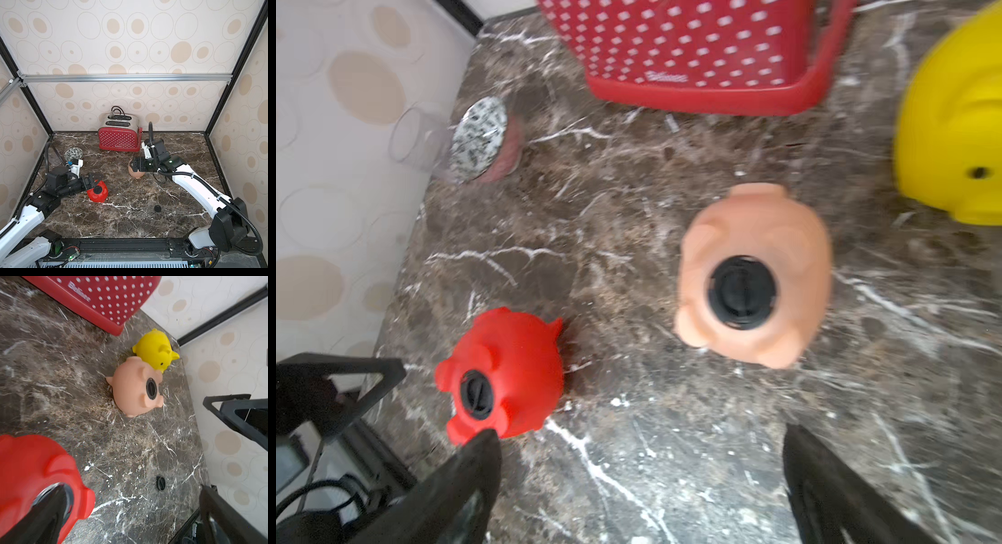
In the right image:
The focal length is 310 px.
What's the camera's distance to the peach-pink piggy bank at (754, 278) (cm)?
18.9 centimetres
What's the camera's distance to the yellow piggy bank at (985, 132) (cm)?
15.5 centimetres
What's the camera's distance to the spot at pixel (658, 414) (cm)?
29.8 centimetres
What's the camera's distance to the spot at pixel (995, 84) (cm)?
14.7 centimetres
